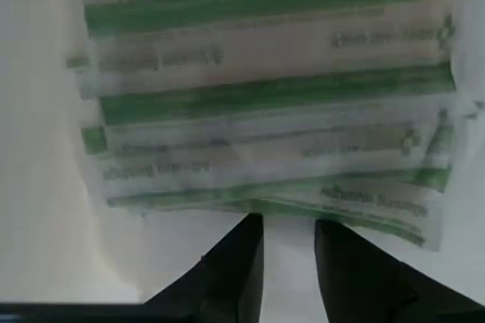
What's the lateral misalignment of the green-printed strip @ x=327, y=89 relative to the jaws, in cm?
Answer:
0.7 cm to the right
Relative to the claw's center line in the wrist camera, how far up or down is the green-printed strip @ x=327, y=89?
1: 4.4 cm up
2: 4.4 cm down
Answer:
1
